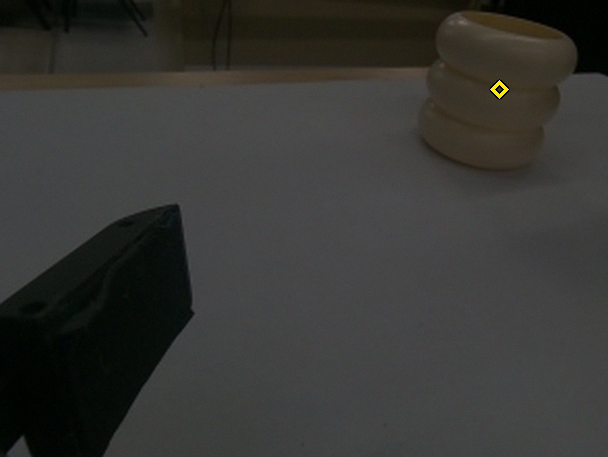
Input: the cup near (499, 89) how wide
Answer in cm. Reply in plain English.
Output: I'd say 9.9cm.
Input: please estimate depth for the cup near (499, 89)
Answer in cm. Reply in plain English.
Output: I'd estimate 31.5cm.
